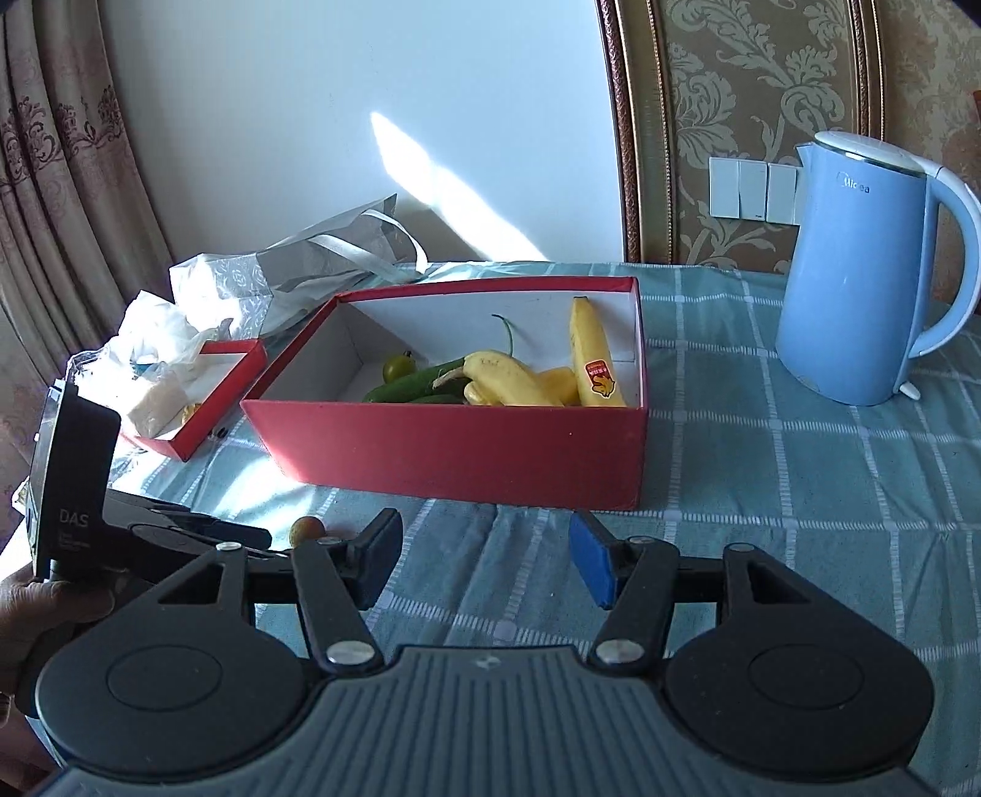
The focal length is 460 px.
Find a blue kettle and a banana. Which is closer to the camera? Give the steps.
Blue kettle: pixel (850, 336), depth ~ 30.3 cm
Banana: pixel (598, 383), depth ~ 35.3 cm
Compare the depths: 30.3 < 35.3
Closer: blue kettle
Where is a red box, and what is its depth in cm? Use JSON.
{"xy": [580, 458], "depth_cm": 27.6}
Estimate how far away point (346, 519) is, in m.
0.349
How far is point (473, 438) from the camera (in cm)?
29.0
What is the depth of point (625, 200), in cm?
58.9
